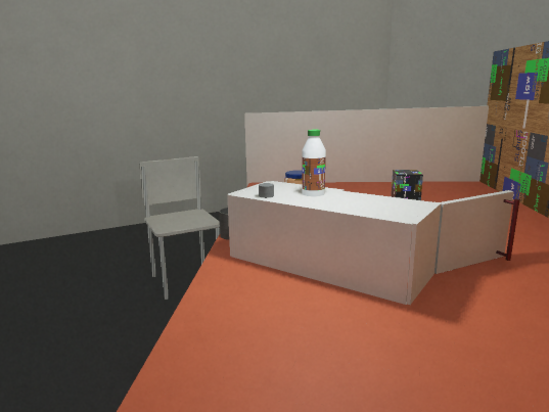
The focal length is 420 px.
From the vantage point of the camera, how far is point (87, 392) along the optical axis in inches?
71.84

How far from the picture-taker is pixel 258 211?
1.027 meters

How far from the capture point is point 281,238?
1006 mm

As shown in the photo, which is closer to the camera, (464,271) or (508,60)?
(464,271)

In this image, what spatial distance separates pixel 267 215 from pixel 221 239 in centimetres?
28.4

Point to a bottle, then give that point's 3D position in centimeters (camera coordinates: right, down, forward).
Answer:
(313, 166), at (9.3, -9.6, 101.9)

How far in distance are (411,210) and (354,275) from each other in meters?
0.186

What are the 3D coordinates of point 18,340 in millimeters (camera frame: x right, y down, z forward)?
(-1421, 752, 2205)

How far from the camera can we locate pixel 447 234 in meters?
0.984

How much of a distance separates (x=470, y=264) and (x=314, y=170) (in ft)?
1.457

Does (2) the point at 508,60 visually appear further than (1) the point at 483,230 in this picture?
Yes

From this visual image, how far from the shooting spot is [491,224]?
3.430 ft

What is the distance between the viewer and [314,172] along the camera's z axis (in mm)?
1022

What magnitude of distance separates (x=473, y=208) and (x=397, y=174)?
0.835ft

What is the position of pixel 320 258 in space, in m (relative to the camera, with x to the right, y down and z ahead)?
(0.104, 0.119, 0.956)

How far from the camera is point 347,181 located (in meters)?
1.980

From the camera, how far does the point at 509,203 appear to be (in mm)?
1058

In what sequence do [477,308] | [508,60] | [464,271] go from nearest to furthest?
[477,308]
[464,271]
[508,60]
